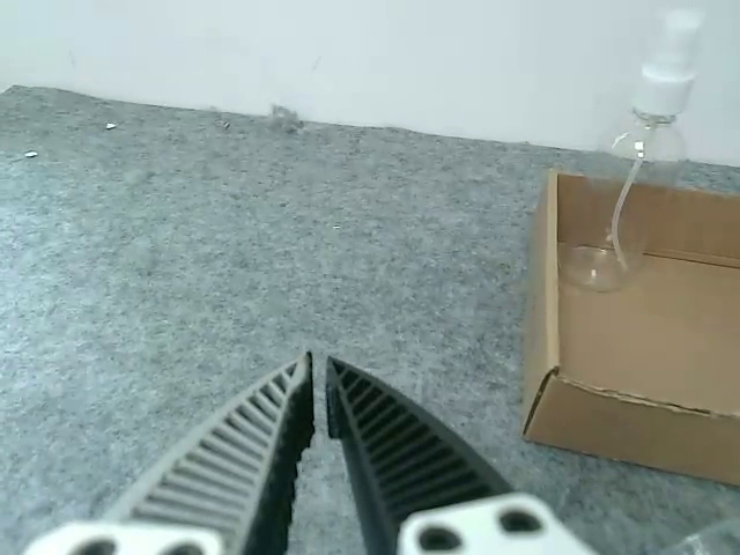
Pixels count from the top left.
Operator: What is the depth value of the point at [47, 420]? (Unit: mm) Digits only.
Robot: 251
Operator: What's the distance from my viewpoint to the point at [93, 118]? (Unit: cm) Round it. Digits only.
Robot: 48
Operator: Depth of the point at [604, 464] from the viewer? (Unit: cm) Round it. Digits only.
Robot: 23
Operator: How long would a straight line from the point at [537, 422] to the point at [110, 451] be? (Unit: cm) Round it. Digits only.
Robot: 19
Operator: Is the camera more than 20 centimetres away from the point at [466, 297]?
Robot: yes
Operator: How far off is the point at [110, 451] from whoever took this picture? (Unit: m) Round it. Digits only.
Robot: 0.24
